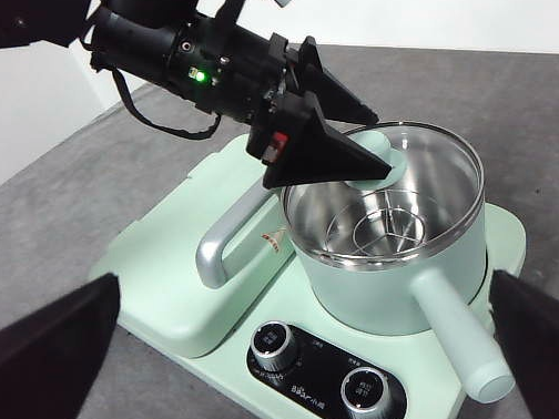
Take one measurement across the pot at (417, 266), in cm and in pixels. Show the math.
Actual span ≈ 13.6 cm
Opposite edges: (309, 280), (485, 255)
Span in the image = √((485 − 309)² + (280 − 255)²) = 178 px
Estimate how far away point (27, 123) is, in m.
1.437
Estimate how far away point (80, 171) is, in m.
0.818
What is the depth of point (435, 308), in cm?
32.7
